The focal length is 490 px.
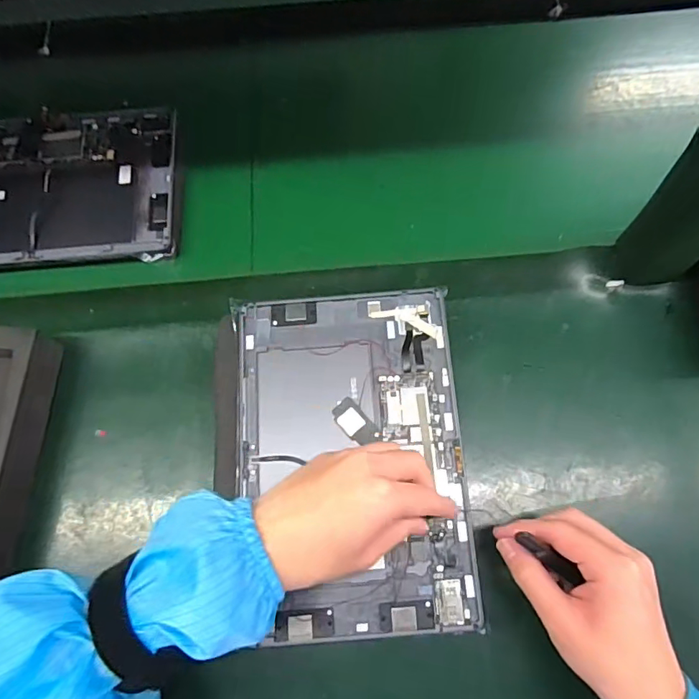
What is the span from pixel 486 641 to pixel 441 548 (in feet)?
0.247

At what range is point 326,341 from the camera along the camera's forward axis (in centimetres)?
40.2

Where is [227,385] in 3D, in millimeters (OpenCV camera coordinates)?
(-95, 29, 392)

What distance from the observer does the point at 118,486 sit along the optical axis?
397 millimetres

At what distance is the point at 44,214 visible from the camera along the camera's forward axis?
1.585ft

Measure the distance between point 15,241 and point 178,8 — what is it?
38.9 centimetres

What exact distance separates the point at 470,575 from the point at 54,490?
33.2cm

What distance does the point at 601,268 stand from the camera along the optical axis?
0.427 meters

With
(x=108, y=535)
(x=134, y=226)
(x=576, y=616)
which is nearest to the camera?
(x=576, y=616)

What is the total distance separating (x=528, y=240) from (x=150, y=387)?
1.197ft

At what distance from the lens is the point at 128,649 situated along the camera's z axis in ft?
0.840

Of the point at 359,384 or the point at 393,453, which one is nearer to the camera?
the point at 393,453

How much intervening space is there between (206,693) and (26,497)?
0.204 m

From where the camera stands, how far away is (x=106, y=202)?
0.486 m

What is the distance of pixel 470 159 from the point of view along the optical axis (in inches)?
20.86

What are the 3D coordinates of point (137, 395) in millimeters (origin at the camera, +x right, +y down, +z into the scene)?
(-175, 39, 417)

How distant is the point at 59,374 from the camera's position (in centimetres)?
43.4

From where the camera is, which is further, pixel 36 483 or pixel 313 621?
pixel 36 483

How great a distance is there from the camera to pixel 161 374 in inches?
16.63

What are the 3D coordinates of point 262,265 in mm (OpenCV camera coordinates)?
(-81, -78, 473)

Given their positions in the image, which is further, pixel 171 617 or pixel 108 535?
pixel 108 535

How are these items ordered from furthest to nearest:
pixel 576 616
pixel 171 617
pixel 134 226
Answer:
1. pixel 134 226
2. pixel 576 616
3. pixel 171 617

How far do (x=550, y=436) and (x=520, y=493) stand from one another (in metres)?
0.053
